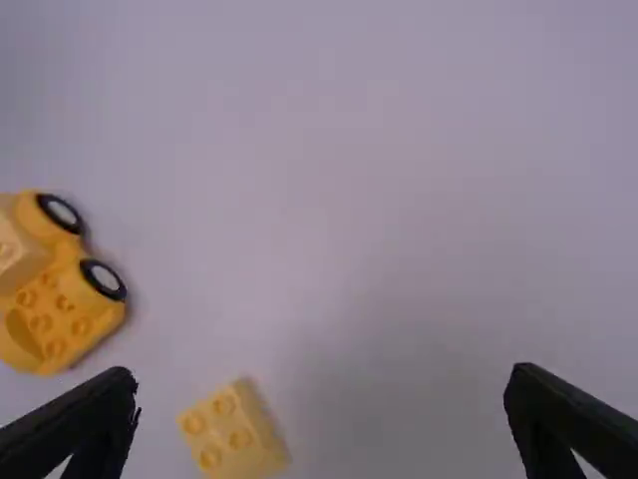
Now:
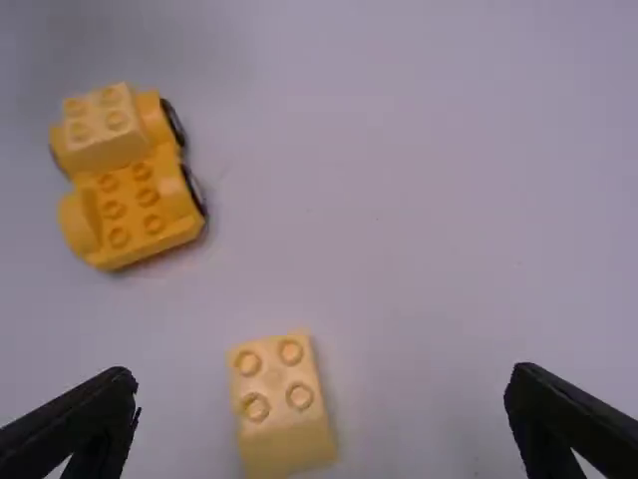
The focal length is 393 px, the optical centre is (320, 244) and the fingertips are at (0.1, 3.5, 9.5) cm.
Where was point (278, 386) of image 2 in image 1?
[222, 436]
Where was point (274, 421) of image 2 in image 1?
[227, 463]
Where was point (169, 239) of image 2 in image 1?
[99, 333]
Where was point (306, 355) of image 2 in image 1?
[237, 405]
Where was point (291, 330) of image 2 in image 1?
[222, 386]
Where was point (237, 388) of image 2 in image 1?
[193, 446]
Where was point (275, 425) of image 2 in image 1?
[229, 466]
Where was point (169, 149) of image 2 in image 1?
[67, 245]
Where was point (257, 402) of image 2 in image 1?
[211, 453]
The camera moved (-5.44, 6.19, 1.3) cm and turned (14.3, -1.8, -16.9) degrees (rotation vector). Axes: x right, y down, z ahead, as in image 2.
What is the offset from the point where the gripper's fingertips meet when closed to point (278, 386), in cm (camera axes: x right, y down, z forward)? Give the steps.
In image 1: (222, 436)
Lens distortion: small
With the camera's turn undone = (222, 436) rotated by (-14.3, 1.8, 16.9) degrees = (145, 529)
Parallax in y = 529 - 386 = 143 px
Pixels from centre = 529 - 244 = 285 px
Depth = (focal length * move down - pixels from centre * move ahead) / parallax = (393 * 6.19 - 285 * 1.3) / 143 = (2432.67 - 370.5) / 143 = 2062.17 / 143 = 14.4 cm
Right of the camera = (x - centre x) * depth / focal length = (278 - 320) * 14.4 / 393 = -1.5 cm
Down from the camera = (y - centre y) * depth / focal length = (386 - 244) * 14.4 / 393 = 5.2 cm
Offset = (right, down, depth) - fingertips = (-1.5, 5.2, 14.4) - (0.1, 3.5, 9.5) = (-1.6, 1.7, 4.9) cm
Between the fingers? no
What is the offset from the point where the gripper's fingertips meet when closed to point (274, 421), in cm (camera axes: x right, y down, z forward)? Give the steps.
In image 1: (227, 463)
Lens distortion: small
With the camera's turn undone = (227, 463) rotated by (-14.3, 1.8, 16.9) degrees = (138, 566)
Parallax in y = 566 - 421 = 145 px
Pixels from centre = 566 - 244 = 322 px
Depth = (focal length * move down - pixels from centre * move ahead) / parallax = (393 * 6.19 - 322 * 1.3) / 145 = (2432.67 - 418.6) / 145 = 2014.07 / 145 = 13.9 cm
Right of the camera = (x - centre x) * depth / focal length = (274 - 320) * 13.9 / 393 = -1.6 cm
Down from the camera = (y - centre y) * depth / focal length = (421 - 244) * 13.9 / 393 = 6.3 cm
Offset = (right, down, depth) - fingertips = (-1.6, 6.3, 13.9) - (0.1, 3.5, 9.5) = (-1.7, 2.8, 4.4) cm
Between the fingers? no
